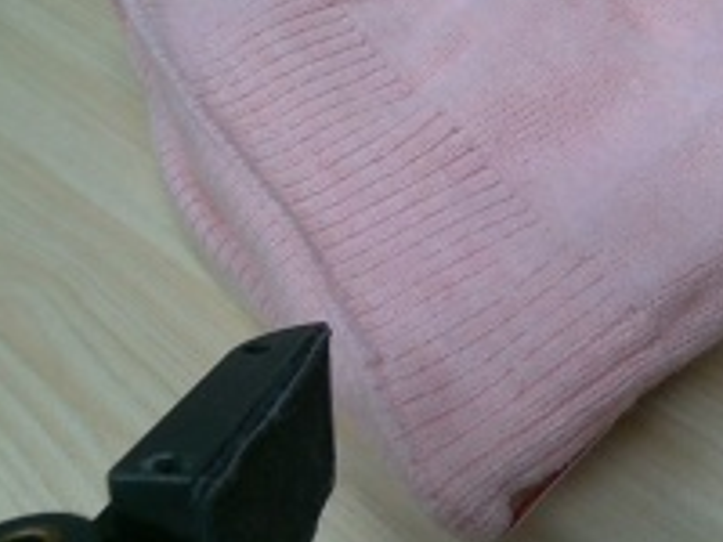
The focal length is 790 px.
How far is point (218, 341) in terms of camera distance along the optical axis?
0.185 meters

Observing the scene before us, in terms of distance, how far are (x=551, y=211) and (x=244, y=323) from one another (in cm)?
7.8

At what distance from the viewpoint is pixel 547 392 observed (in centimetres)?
12.1

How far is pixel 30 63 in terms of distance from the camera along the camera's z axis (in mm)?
274

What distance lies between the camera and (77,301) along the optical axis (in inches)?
8.15

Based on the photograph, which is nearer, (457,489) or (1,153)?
(457,489)

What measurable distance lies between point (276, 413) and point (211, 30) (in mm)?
142

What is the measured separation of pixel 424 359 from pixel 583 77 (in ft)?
0.238

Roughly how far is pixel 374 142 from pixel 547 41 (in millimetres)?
44

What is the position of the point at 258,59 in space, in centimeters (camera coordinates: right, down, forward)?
(-2.3, -4.9, 19.2)

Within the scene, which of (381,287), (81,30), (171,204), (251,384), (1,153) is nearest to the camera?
(251,384)

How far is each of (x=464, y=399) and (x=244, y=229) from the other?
0.233 ft

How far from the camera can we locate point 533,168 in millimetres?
153

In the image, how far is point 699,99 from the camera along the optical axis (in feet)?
0.471

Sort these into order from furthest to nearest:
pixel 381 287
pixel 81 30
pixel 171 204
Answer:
pixel 81 30 → pixel 171 204 → pixel 381 287

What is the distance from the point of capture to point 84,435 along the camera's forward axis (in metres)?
0.183

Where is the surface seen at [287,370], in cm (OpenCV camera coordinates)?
(-0.8, 1.1, 8.8)

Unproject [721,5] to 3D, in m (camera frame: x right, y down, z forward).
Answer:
(0.074, -0.056, 0.156)

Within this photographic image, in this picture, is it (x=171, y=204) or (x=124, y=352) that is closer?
(x=124, y=352)

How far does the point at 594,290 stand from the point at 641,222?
0.016 m

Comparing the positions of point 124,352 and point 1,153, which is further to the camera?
point 1,153

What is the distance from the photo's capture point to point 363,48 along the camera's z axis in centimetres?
18.8

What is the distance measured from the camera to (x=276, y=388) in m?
0.084
